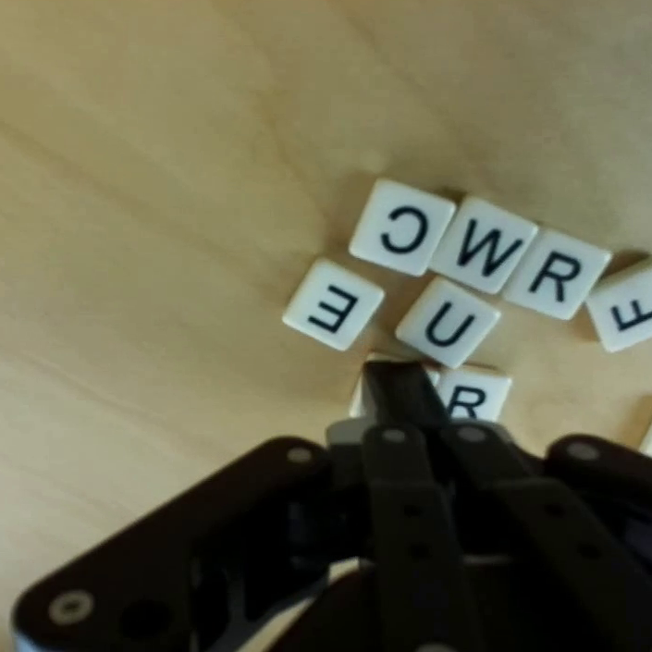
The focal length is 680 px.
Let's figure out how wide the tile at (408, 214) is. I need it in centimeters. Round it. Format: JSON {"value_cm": 2}
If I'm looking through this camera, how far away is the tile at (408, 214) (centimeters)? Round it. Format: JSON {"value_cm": 15}
